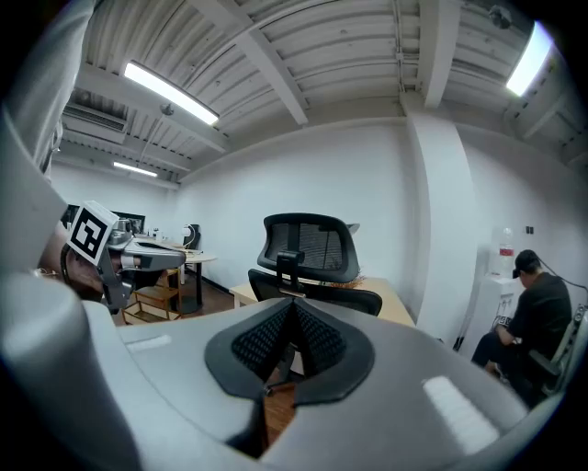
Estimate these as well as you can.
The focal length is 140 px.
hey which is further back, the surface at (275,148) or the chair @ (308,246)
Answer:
The surface at (275,148).
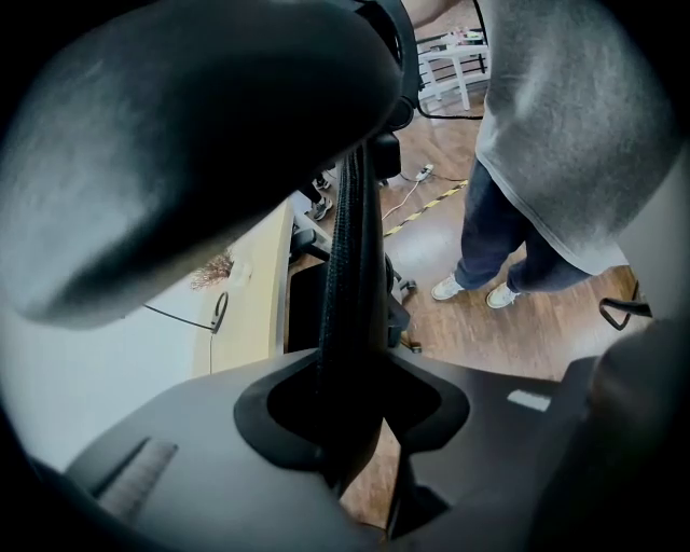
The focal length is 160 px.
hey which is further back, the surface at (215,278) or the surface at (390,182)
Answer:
The surface at (390,182).
